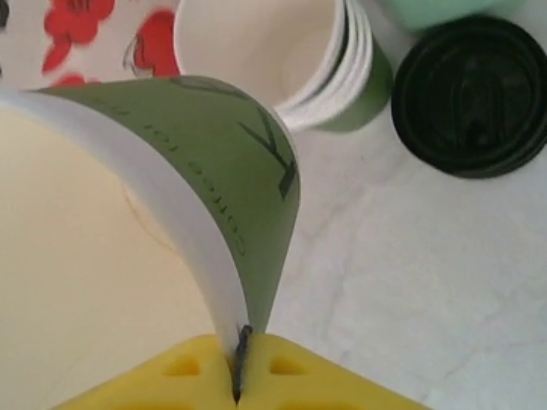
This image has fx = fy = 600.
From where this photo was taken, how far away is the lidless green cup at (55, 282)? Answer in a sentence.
I'd say 15.5 cm.
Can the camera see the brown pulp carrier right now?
no
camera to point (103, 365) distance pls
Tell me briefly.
Around 15.2 cm.
